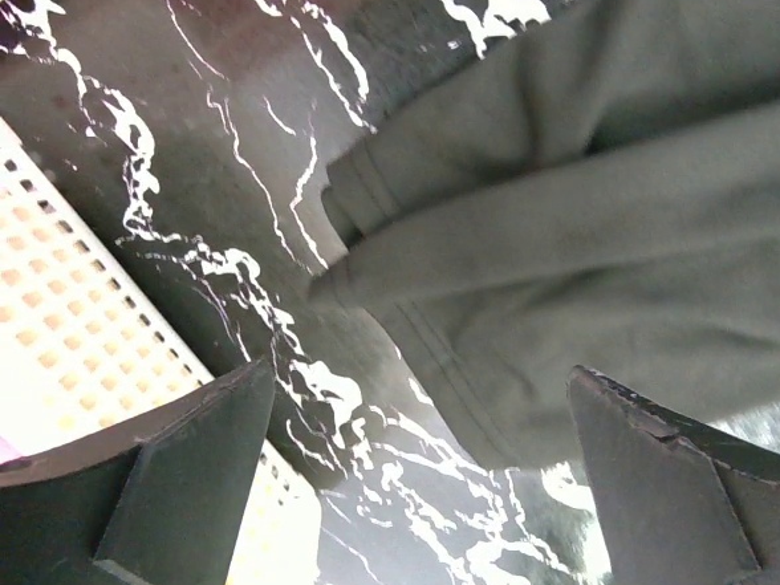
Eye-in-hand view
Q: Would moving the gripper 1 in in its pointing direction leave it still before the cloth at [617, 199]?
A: Yes.
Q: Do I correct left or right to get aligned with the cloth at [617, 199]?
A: Right.
